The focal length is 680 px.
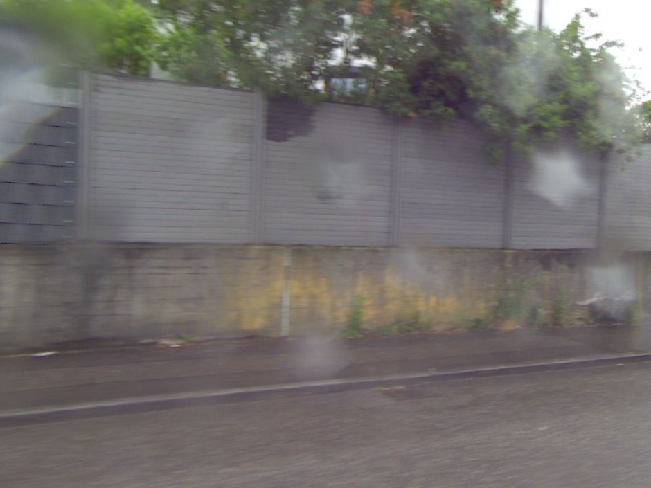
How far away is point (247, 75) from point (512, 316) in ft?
16.1

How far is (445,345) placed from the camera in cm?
824

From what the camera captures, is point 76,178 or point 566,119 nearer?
point 76,178

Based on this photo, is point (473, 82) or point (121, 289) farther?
point (473, 82)

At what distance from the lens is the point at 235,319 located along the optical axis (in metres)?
8.22

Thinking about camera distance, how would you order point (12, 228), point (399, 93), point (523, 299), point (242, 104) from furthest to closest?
point (523, 299), point (399, 93), point (242, 104), point (12, 228)

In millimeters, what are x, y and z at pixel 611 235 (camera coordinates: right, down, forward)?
(4706, -134, 10745)

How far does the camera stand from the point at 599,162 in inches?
415

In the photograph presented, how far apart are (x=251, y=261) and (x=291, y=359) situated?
4.09ft

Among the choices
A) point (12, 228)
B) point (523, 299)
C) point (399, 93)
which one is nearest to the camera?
point (12, 228)

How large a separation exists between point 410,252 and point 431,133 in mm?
1622

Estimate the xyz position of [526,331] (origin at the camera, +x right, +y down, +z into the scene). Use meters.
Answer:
(2.85, 1.19, 9.40)

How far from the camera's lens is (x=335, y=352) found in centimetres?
812

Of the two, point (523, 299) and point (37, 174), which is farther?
point (523, 299)

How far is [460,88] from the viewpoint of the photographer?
9.64m

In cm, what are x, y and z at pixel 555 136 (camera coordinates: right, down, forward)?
(358, -161, 1023)

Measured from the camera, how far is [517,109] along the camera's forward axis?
28.7 ft

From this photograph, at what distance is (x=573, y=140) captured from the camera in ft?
29.8

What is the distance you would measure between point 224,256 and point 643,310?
705cm

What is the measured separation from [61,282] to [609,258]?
26.0 ft

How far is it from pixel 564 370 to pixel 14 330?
19.3 feet

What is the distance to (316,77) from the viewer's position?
369 inches

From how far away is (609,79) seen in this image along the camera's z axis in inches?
391
